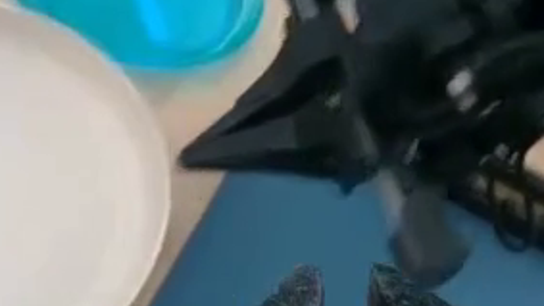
I want to know how far the point at <272, 106> is from the camera. [centimetres] Just the number.
27.9
I want to know how far the point at <214, 231> is from the camera. [centimetres] Just the number.
47.5
I want to know how far the point at <446, 0> is from the camera. [centimetres] Just the number.
21.4
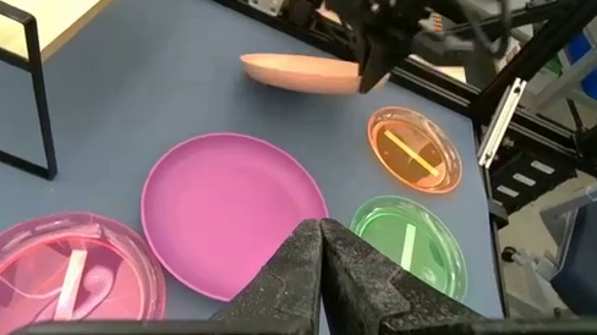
I want to know how far the point at <206, 225> is from the camera. [centimetres] Just the number.
39.9
I want to know how far the point at <306, 173> is from the camera. [centimetres] Just the number.
46.3
I want to know how far the point at <448, 115> is from the camera. [centimetres] Just the number.
68.7
